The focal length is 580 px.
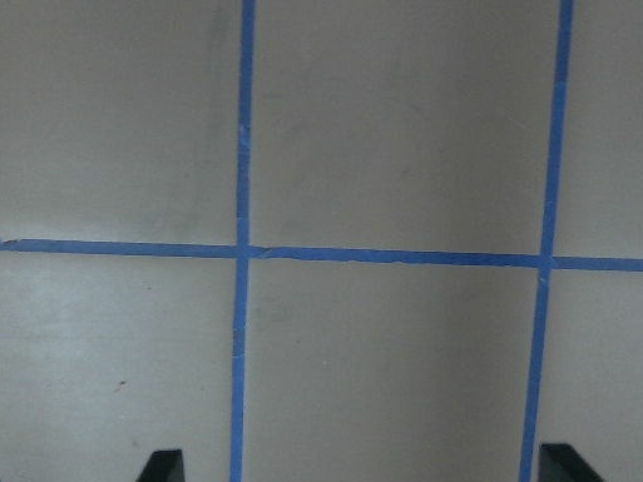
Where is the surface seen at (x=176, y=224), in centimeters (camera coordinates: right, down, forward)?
(-11.4, -1.3, 45.5)

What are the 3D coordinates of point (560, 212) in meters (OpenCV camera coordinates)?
(0.186, -0.022, 0.456)

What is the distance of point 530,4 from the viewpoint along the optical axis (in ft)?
1.44

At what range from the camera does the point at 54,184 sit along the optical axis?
451mm

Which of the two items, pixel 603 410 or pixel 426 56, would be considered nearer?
pixel 426 56

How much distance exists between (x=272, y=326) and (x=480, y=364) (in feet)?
0.56

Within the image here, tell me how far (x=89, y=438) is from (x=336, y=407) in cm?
20.5

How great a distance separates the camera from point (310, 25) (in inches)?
17.32

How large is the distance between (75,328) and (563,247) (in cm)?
39.2

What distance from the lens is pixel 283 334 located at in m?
0.47

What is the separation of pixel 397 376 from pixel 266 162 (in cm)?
20.1

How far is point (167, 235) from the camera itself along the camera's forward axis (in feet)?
1.50

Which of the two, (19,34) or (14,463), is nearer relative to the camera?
(19,34)

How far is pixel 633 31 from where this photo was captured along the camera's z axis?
1.448ft

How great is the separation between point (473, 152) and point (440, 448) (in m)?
0.24

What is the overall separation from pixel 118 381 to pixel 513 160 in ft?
1.18

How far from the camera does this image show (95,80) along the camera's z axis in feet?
1.45

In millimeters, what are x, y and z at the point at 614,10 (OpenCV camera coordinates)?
(219, -172, 440)

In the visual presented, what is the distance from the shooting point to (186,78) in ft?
1.45

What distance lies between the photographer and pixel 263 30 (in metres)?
0.44

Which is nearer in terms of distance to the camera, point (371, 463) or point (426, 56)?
point (426, 56)
